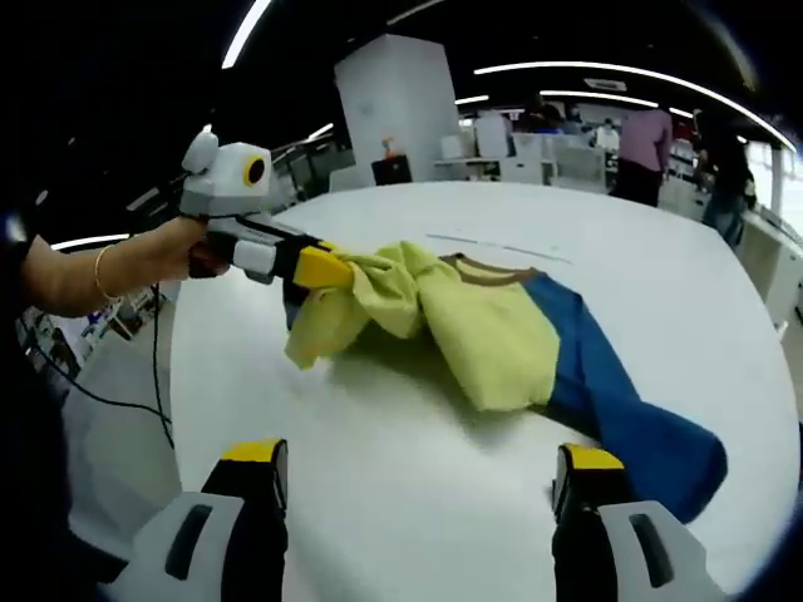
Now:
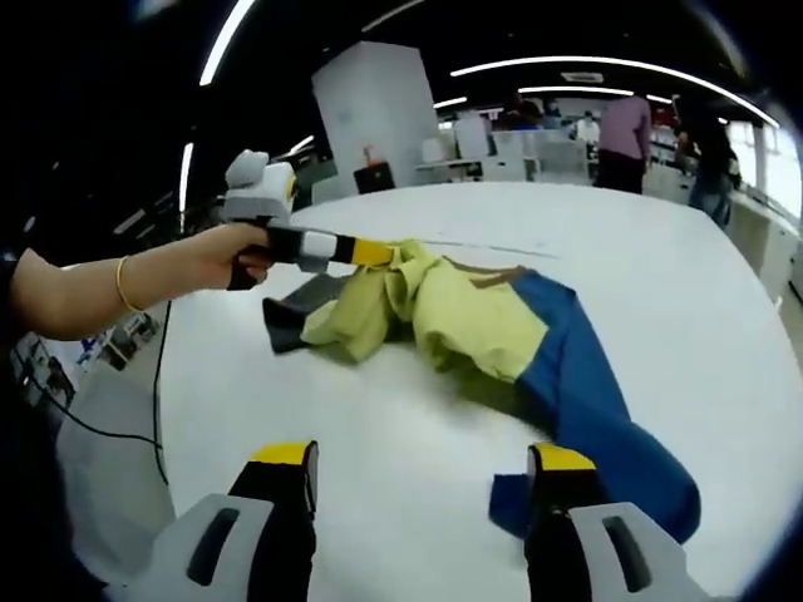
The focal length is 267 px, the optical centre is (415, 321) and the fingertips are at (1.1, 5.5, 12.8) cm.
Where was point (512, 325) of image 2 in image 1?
[524, 321]
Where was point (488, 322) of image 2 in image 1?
[498, 323]
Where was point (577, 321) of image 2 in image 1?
[586, 325]
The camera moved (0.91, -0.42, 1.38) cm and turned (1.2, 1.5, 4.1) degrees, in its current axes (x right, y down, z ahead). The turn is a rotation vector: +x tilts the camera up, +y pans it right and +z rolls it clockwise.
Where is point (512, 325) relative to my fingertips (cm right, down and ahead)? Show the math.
Match in image 1: (524, 321)
Lens distortion: small
With the camera's turn undone = (524, 321) rotated by (-1.2, -1.5, -4.1) degrees = (516, 319)
Parallax in y = 319 - 325 = -6 px, too small to triangulate
Estimated depth ~ 22.2 cm
Right of the camera ~ 8.4 cm
Down from the camera ~ 0.3 cm
Offset = (right, down, depth) - fingertips = (8.4, 0.3, 22.2) - (1.1, 5.5, 12.8) = (7.3, -5.2, 9.4) cm
Between the fingers? no
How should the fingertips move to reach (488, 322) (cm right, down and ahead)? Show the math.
Match in image 1: (498, 323)
Lens distortion: small
With the camera's turn undone = (498, 323) rotated by (-1.2, -1.5, -4.1) degrees = (491, 323)
Parallax in x = 491 - 488 = 3 px, too small to triangulate
Estimated depth ~ 21.6 cm
Right of the camera = (x - centre x) * depth / focal length = (488 - 415) * 21.6 / 267 = 5.9 cm
Down from the camera = (y - centre y) * depth / focal length = (322 - 321) * 21.6 / 267 = 0.1 cm
Offset = (right, down, depth) - fingertips = (5.9, 0.1, 21.6) - (1.1, 5.5, 12.8) = (4.8, -5.4, 8.8) cm
Between the fingers? no
